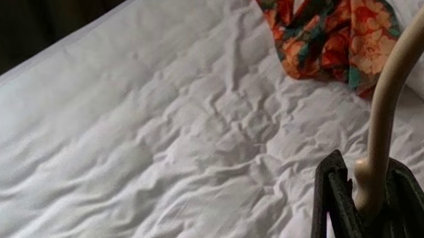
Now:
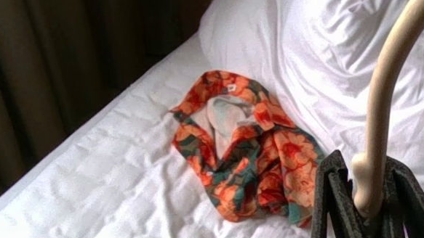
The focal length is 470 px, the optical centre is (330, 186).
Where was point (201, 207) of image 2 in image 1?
[267, 59]
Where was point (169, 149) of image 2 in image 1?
[250, 1]
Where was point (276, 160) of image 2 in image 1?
[346, 22]
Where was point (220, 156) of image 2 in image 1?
[295, 12]
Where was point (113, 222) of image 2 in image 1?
[184, 57]
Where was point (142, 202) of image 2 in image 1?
[213, 44]
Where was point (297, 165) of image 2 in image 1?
[367, 30]
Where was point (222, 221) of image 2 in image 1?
[284, 76]
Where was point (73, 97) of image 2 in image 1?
out of view
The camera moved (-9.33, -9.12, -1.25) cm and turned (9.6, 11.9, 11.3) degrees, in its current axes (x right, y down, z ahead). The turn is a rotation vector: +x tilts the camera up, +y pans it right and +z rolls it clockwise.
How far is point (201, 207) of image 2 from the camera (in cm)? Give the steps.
In image 1: (267, 59)
Lens distortion: small
With the camera's turn undone = (267, 59) rotated by (-9.6, -11.9, -11.3) degrees = (150, 161)
Parallax in x = 150 - 201 = -51 px
Pixels from centre = 150 - 330 = -180 px
Depth = (focal length * move right - pixels from centre * move ahead) / parallax = (470 * (-9.33) - (-180) * (-1.25)) / (-51) = (-4385.1 - 225) / (-51) = -4610.1 / (-51) = 90.4 cm
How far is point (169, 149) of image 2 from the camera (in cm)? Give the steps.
In image 1: (250, 1)
Lens distortion: small
With the camera's turn undone = (250, 1) rotated by (-9.6, -11.9, -11.3) degrees = (123, 107)
Parallax in x = 123 - 169 = -46 px
Pixels from centre = 123 - 330 = -207 px
Depth = (focal length * move right - pixels from centre * move ahead) / parallax = (470 * (-9.33) - (-207) * (-1.25)) / (-46) = (-4385.1 - 258.75) / (-46) = -4643.85 / (-46) = 101.0 cm
